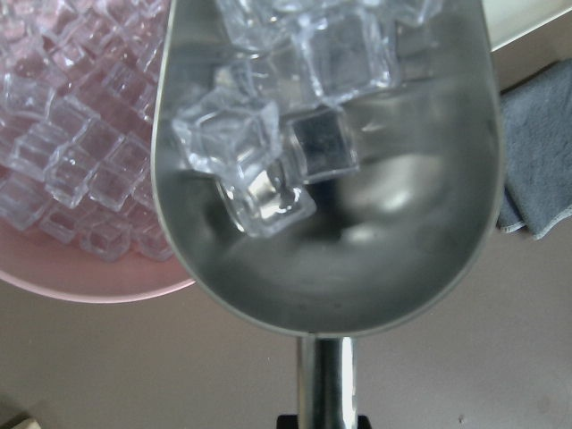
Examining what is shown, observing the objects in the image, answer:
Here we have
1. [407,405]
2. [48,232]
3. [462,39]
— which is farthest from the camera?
[407,405]

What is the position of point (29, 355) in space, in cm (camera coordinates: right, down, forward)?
(-17.8, 9.8, 28.3)

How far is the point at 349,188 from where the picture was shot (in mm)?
133

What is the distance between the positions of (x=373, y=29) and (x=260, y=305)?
0.091 meters

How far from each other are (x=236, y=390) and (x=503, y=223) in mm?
263

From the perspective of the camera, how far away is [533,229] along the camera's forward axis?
0.363 m

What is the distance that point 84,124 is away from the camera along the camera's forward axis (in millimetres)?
243

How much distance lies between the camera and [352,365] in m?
0.115

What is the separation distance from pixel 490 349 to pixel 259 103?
0.336 metres

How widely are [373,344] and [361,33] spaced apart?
0.891 feet

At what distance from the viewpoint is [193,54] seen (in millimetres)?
130

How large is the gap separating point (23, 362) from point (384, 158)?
28.7 centimetres

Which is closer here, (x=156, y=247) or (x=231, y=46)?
(x=231, y=46)

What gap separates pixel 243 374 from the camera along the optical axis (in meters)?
0.317

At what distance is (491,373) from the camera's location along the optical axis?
365 mm

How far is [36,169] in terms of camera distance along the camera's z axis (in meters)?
0.229

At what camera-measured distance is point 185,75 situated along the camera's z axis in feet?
0.427

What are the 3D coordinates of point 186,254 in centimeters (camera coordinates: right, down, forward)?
(-3.0, 1.2, 12.3)

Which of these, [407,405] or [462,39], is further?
[407,405]

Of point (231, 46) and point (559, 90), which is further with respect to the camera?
point (559, 90)

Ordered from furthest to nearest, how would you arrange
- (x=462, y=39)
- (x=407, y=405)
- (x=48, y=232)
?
(x=407, y=405), (x=48, y=232), (x=462, y=39)

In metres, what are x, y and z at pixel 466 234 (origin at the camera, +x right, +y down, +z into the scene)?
(0.055, 0.007, 0.126)
